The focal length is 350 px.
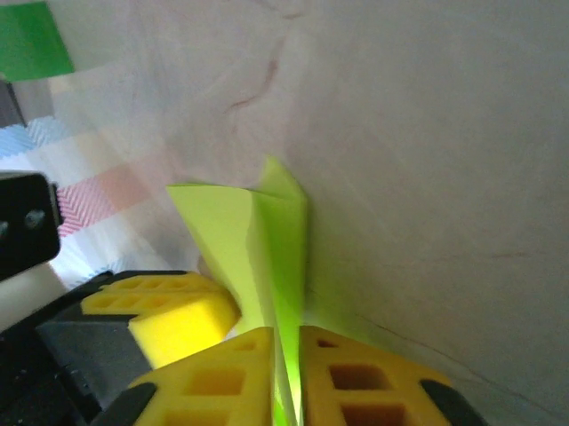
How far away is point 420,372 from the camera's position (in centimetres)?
6.6

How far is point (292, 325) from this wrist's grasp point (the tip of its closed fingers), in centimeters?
1.0

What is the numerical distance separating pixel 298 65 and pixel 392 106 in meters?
0.020

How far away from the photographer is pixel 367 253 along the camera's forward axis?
7.0 centimetres

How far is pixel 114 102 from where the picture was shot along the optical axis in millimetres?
151

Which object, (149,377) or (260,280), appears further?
(260,280)

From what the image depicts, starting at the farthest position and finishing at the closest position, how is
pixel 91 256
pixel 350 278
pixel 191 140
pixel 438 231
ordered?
pixel 91 256 → pixel 191 140 → pixel 350 278 → pixel 438 231

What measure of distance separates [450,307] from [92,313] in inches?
5.22

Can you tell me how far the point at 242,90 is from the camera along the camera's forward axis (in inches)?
3.03

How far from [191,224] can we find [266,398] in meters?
0.087

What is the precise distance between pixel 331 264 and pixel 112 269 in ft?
1.689

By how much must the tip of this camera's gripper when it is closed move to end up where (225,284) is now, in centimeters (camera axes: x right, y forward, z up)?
(-2.4, 5.1, 0.6)

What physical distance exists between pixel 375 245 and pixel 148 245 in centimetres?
19.9

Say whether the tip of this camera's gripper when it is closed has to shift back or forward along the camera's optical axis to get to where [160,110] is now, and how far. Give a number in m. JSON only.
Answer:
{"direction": "forward", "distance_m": 0.023}

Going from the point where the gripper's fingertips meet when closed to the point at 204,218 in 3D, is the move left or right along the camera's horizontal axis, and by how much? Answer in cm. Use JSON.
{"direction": "left", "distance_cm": 2.9}

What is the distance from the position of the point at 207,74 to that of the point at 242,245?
0.053 m

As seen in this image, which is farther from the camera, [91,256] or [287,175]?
[91,256]

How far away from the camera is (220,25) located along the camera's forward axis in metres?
0.073

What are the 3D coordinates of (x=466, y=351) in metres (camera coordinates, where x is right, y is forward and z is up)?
(0.033, 0.062, -0.025)

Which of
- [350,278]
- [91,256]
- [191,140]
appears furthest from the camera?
[91,256]

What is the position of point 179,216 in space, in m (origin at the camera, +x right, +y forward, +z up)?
(-0.044, 0.153, -0.001)

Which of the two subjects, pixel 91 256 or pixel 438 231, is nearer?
pixel 438 231

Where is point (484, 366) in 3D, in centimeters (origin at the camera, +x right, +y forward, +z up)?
(3.6, 6.0, -2.6)

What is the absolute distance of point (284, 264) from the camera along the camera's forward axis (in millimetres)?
94

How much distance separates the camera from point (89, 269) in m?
0.675

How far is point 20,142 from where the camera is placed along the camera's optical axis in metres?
0.626

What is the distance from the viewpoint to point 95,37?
0.132 m
